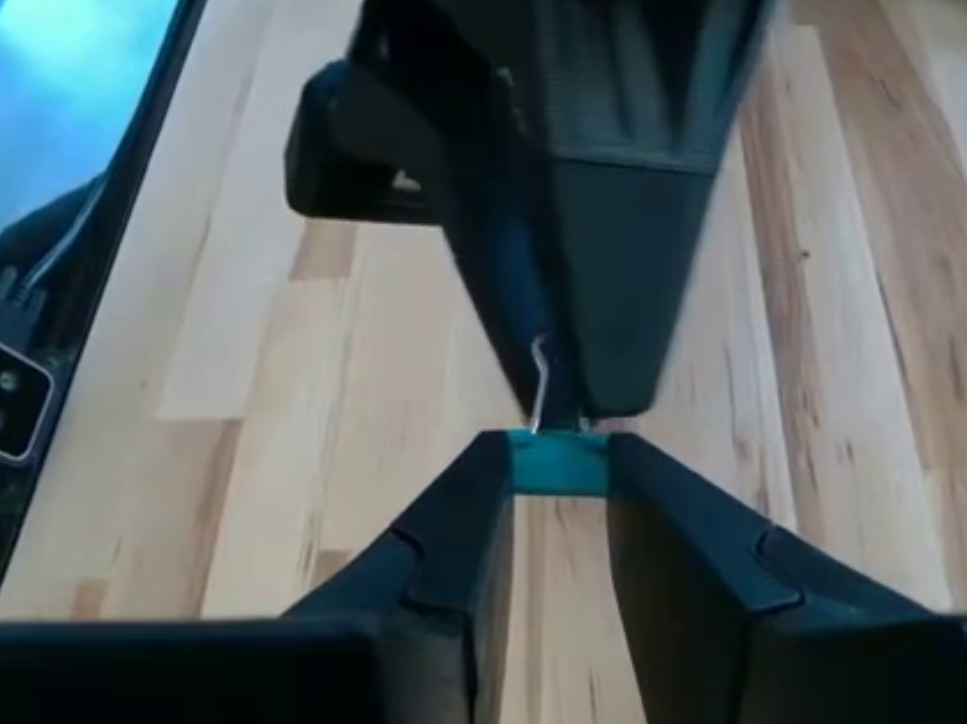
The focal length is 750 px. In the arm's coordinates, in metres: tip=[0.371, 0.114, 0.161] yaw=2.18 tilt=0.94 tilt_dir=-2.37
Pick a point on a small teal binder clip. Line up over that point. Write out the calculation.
Small teal binder clip: pixel (552, 466)
Where the gripper would land: (565, 461)
Offset right in the picture ≈ -0.002 m
Offset up in the picture ≈ -0.002 m
Picture right, in the arm's axes = (cos(yaw), sin(yaw)) = (cos(2.18), sin(2.18)) = (-0.572, 0.820)
Picture up, in the arm's axes = (-sin(yaw), cos(yaw)) = (-0.820, -0.572)
Move = offset right × picture right + offset up × picture up = -0.002 × (-0.572, 0.820) + (-0.002) × (-0.820, -0.572) = (0.003, 0.000) m
Target = tip + move = (0.371, 0.114) + (0.003, 0.000) = (0.374, 0.114) m
Length of the move = √(0.003² + 0.000²) = 0.003 m
Lined up already (within 0.02 m)? 0.003 < 0.02, so yes
